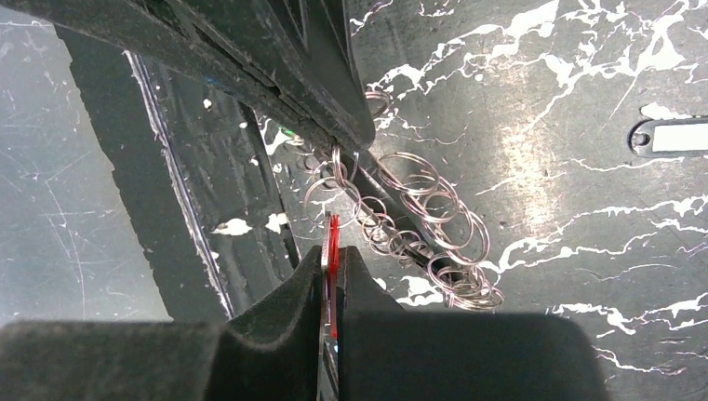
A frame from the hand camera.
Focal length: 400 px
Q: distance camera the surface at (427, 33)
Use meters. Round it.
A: The depth is 0.24 m.
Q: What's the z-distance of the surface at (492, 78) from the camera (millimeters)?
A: It's roughly 240 mm from the lens.
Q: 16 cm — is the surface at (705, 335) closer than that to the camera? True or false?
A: false
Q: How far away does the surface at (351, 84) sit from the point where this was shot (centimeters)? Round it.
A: Roughly 12 cm.
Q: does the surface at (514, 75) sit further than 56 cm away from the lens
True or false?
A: false
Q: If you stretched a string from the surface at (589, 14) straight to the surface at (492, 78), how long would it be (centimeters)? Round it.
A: Around 6 cm, point to point.
